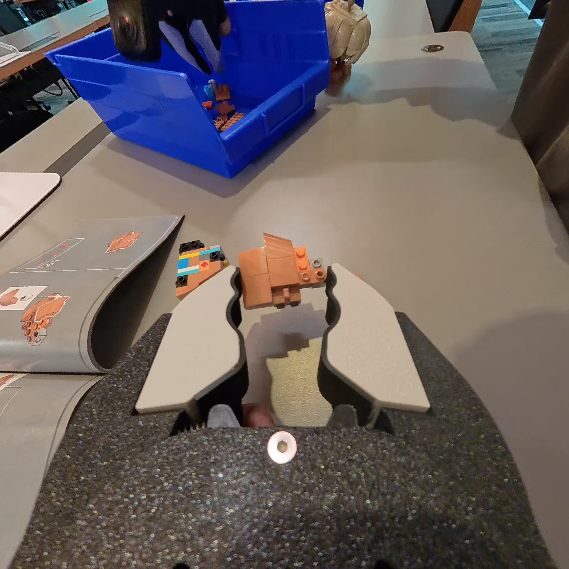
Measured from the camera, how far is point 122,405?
2.42 inches

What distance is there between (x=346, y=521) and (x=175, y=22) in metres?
0.481

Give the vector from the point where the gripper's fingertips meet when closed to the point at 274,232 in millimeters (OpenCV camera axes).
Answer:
(-9, -40, 84)

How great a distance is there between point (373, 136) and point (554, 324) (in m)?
0.257

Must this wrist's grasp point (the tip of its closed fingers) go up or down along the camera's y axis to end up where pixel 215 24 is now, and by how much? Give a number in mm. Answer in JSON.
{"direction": "up", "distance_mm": 313}

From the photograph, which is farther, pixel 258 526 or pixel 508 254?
pixel 508 254

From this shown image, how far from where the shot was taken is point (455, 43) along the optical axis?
0.402 metres

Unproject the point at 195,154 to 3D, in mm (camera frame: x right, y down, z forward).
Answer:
(-105, -153, 281)

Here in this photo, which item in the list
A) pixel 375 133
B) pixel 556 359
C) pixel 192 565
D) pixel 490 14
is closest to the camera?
pixel 192 565

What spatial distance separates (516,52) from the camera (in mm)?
2075

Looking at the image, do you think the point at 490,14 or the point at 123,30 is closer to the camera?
the point at 123,30

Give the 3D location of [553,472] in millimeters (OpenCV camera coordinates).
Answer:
(132, 92, 117)

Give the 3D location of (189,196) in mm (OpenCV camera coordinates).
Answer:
(-109, -101, 275)

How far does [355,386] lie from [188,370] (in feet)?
0.158

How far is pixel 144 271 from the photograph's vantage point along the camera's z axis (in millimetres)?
222

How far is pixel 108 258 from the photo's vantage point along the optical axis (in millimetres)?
206

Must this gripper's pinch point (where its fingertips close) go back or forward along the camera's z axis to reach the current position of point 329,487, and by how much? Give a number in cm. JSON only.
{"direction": "back", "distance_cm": 10.0}

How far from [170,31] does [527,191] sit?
447 mm

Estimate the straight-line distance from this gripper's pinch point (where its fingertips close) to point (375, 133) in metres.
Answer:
0.258

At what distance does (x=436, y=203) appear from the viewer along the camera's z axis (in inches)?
8.67

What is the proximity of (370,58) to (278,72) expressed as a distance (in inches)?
7.90

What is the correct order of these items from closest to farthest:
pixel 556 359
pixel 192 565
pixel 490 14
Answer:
1. pixel 192 565
2. pixel 556 359
3. pixel 490 14

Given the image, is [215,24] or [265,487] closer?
[265,487]

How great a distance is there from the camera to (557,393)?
133 mm

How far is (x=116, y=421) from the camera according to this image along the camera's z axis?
0.058m

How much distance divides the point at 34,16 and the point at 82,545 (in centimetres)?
607.6

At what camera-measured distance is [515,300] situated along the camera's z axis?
0.164 meters
